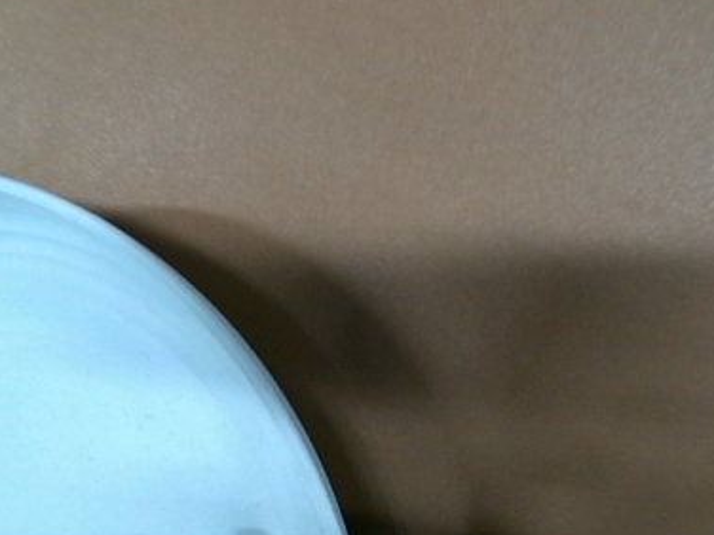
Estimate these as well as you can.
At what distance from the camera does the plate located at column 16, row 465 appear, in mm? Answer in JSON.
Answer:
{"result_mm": 192}
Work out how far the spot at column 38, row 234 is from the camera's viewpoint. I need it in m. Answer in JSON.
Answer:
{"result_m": 0.178}
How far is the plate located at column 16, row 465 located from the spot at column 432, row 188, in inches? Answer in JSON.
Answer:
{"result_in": 5.1}
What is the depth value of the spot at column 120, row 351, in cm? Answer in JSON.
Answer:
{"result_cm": 17.8}
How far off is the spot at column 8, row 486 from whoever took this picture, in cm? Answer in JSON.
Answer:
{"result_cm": 19.3}
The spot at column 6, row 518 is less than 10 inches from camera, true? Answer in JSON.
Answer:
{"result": true}
